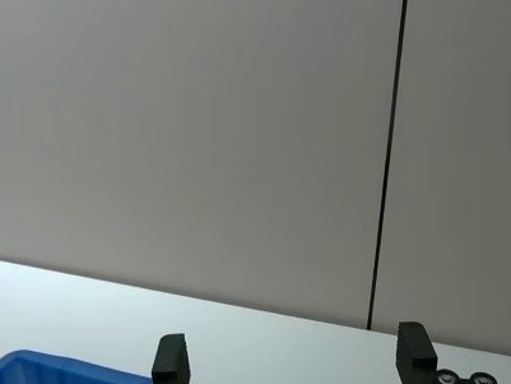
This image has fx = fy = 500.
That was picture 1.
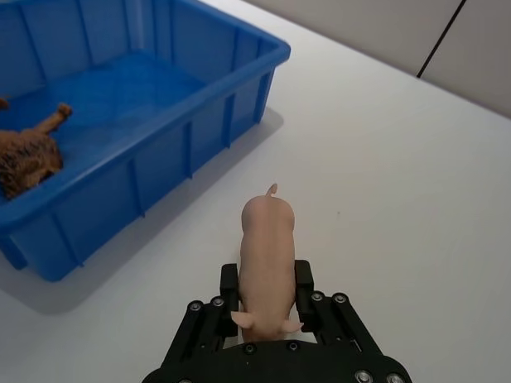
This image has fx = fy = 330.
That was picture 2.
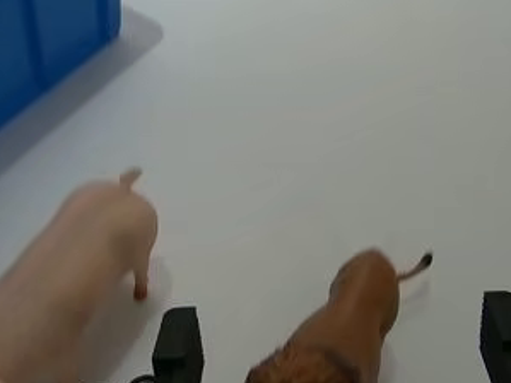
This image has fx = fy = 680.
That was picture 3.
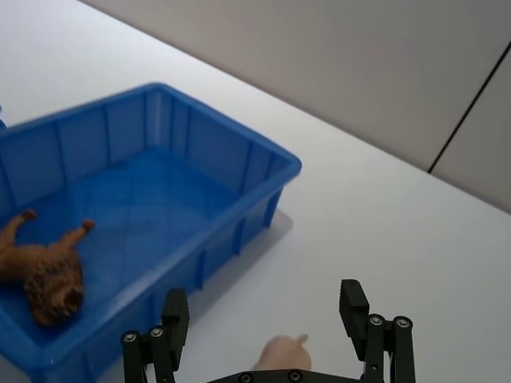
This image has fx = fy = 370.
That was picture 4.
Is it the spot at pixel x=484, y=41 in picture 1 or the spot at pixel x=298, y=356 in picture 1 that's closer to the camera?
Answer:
spot at pixel x=484, y=41 in picture 1
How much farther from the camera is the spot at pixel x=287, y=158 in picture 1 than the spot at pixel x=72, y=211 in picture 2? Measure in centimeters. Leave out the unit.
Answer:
38.2
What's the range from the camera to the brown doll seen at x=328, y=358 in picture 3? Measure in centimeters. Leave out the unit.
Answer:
17.7
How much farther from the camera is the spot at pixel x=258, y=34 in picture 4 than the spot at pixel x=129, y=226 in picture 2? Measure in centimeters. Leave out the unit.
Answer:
33.9
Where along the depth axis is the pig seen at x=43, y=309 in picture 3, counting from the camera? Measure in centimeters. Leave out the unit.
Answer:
18.8
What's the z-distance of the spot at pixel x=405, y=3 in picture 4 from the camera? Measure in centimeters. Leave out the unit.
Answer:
42.3
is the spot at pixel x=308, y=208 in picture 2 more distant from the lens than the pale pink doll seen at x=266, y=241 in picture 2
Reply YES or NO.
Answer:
YES
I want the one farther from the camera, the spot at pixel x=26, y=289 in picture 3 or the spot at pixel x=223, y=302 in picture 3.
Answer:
spot at pixel x=223, y=302 in picture 3
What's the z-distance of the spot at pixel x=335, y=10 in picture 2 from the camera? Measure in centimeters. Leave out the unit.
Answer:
44.6
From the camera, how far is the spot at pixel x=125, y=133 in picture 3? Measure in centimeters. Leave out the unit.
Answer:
30.3
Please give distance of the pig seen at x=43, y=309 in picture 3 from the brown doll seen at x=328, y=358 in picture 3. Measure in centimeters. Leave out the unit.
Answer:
7.7
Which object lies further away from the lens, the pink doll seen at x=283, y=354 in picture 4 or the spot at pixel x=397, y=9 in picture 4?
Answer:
spot at pixel x=397, y=9 in picture 4
